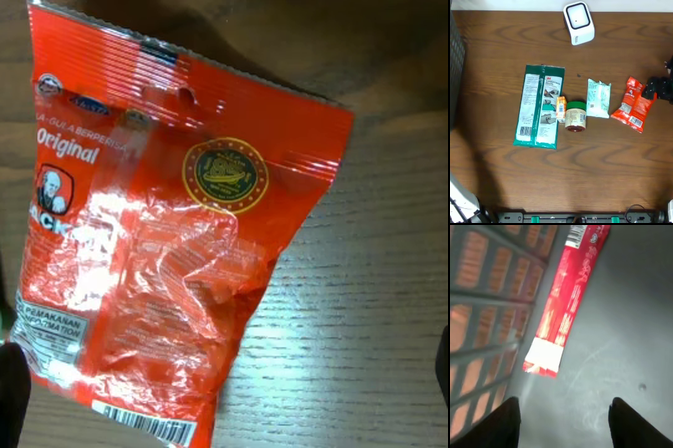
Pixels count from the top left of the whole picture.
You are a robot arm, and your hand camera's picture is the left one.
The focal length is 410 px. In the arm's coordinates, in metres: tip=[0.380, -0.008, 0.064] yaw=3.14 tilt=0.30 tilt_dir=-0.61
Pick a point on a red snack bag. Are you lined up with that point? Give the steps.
Red snack bag: at (159, 236)
Spot straight below the gripper: (261, 278)
Gap right in the picture ≈ -0.034 m
Gap up in the picture ≈ 0.018 m
Picture right, in the arm's axes = (cos(yaw), sin(yaw)) = (cos(3.14), sin(3.14)) = (-1.000, 0.002)
Picture up, in the arm's axes = (-sin(yaw), cos(yaw)) = (-0.002, -1.000)
Move = gap right · picture right + gap up · picture up = -0.034 · (-1.000, 0.002) + 0.018 · (-0.002, -1.000) = (0.034, -0.018) m
Goal = tip + move = (0.380, -0.008) + (0.034, -0.018) = (0.414, -0.026) m
Length of the move = √(0.034² + (-0.018)²) = 0.038 m
Lined up (within 0.02 m)? 0.038 ≥ 0.02, so no
